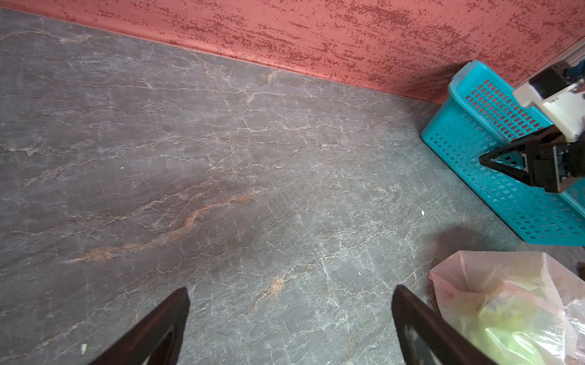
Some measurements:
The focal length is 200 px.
point <186, 50> depth (from camera) (centimetres) = 33.4
nearer item, point <472, 60> vs point <200, 188> = point <200, 188>
point <133, 312>/point <340, 283> farther from lens = point <340, 283>
Euclidean point <58, 92>–point <340, 283> (centimetres) = 38.9
spatial distance point <200, 188> to point <472, 60> (centimetres) = 64.3
point <186, 50> ↔ point <133, 312> distance (centimetres) = 34.4
